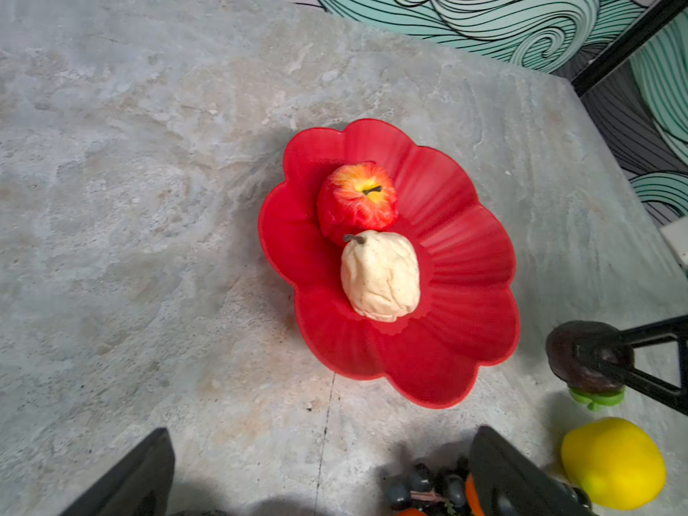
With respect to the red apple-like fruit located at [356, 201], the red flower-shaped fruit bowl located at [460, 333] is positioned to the right in the frame.
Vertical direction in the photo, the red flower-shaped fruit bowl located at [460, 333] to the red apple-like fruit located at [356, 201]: up.
